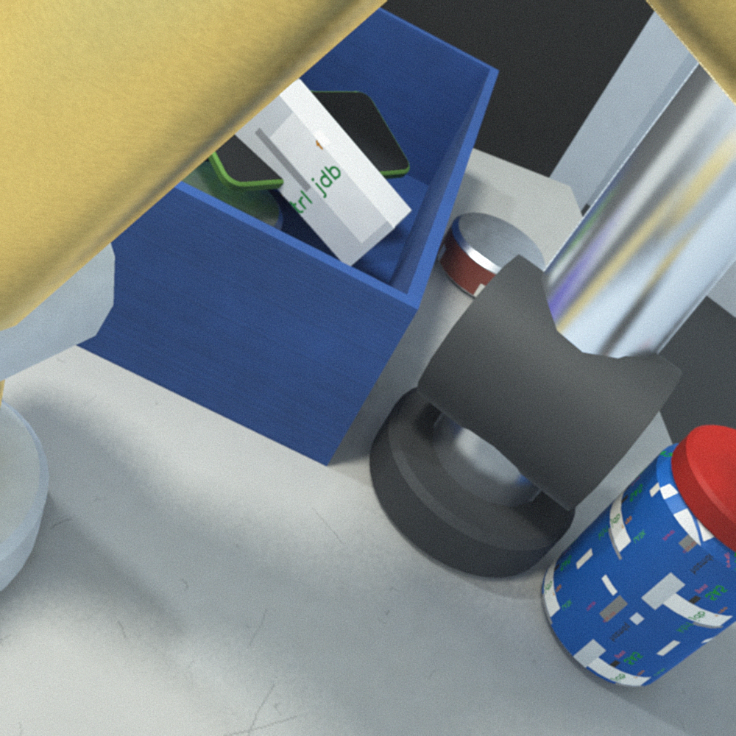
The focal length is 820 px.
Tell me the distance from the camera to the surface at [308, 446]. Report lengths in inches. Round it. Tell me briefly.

Looks like 18 inches.

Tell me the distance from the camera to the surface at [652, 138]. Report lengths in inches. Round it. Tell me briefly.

Looks like 15 inches.

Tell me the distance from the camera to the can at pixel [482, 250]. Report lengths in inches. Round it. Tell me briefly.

Looks like 25 inches.

